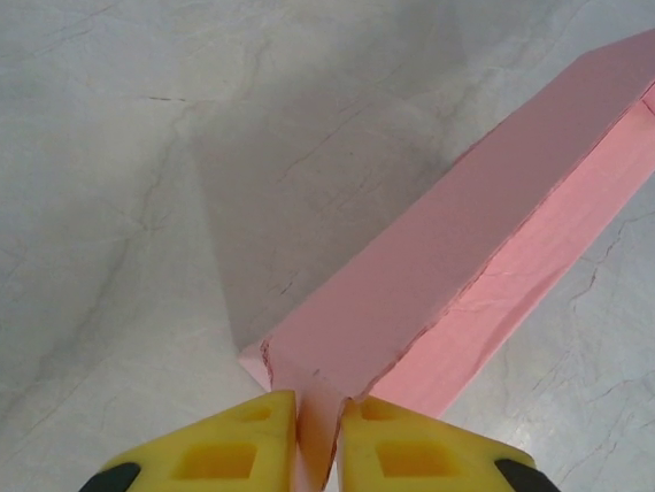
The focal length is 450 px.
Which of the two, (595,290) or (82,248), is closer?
(82,248)

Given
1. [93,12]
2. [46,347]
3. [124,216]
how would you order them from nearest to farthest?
1. [46,347]
2. [124,216]
3. [93,12]

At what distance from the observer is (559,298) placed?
0.822 feet

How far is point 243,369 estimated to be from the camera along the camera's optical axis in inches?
7.97

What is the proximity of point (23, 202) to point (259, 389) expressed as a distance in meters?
0.136

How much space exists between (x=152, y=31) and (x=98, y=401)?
0.185m

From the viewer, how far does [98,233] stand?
0.202m

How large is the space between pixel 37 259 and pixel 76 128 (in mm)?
65

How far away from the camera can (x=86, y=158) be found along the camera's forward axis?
0.209 m

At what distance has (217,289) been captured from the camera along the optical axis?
0.209 meters

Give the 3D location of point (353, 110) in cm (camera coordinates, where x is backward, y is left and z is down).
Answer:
(-24.9, -1.4, -7.4)

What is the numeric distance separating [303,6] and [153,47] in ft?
0.294

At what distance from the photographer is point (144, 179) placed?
213 mm

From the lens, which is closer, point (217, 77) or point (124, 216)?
point (124, 216)

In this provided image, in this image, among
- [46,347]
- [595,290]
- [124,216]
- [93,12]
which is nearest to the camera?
[46,347]

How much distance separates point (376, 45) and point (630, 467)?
26.6 cm

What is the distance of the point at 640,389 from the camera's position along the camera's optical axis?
24.9cm

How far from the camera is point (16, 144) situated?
0.666ft

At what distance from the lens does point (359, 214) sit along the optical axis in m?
0.235

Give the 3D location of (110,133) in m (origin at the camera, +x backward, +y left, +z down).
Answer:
(-0.214, 0.105, -0.054)

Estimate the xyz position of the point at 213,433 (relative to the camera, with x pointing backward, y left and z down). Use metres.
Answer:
(-0.071, 0.018, 0.030)

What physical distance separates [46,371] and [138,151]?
0.107m

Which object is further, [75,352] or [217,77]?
[217,77]
